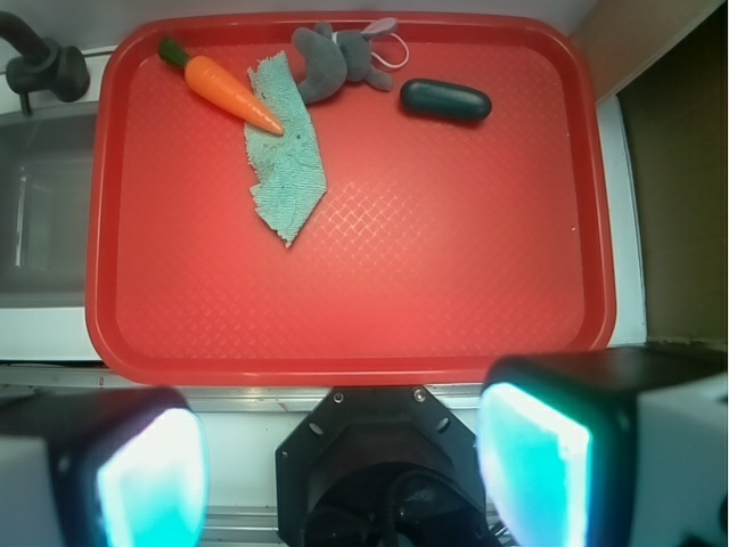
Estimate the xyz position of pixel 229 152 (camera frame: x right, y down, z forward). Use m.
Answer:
(-0.099, -0.107, 0.315)

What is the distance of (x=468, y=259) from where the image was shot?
31.1 centimetres

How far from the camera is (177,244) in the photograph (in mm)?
309

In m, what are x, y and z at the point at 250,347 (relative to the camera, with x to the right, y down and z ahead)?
(-0.078, 0.055, 0.303)

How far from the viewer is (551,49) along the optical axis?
31.7cm

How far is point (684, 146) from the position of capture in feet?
0.857

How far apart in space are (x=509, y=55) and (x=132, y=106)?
339mm

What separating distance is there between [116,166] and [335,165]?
0.614 ft

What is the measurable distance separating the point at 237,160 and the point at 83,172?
0.479 feet

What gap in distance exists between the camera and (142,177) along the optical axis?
31.4 cm

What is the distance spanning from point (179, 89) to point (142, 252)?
0.146m

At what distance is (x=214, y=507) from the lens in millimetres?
299

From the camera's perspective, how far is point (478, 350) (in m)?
0.305

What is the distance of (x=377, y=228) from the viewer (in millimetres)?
311

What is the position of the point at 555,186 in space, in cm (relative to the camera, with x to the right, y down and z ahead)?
(18.0, -8.0, 31.7)

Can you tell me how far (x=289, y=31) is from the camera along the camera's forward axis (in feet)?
1.026

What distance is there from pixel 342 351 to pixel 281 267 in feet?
0.276

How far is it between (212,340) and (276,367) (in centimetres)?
5.7
